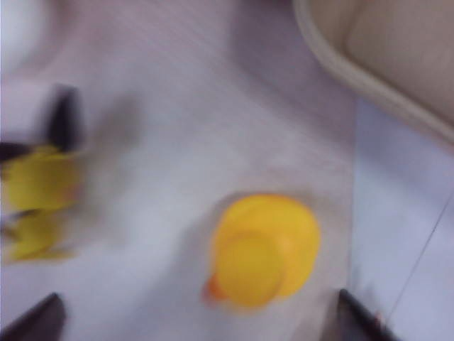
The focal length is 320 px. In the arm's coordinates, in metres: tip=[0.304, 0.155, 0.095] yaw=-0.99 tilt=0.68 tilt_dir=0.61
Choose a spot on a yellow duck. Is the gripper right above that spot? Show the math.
Yellow duck: pixel (267, 234)
Where the gripper would land: (211, 275)
Error right in the image ≈ 0.022 m
Error up in the image ≈ 0.015 m
Image right, in the arm's axes = (cos(yaw), sin(yaw)) = (cos(-0.99), sin(-0.99)) = (0.549, -0.836)
Image up, in the arm's axes = (-sin(yaw), cos(yaw)) = (0.836, 0.549)
Move = error right × image right + error up × image up = 0.022 × (0.549, -0.836) + 0.015 × (0.836, 0.549) = (0.025, -0.010) m
New position = tip + move = (0.304, 0.155) + (0.025, -0.010) = (0.329, 0.145) m
Length of the move = √(0.025² + (-0.010)²) = 0.027 m
Lined up (within 0.02 m)? 0.027 ≥ 0.02, so no
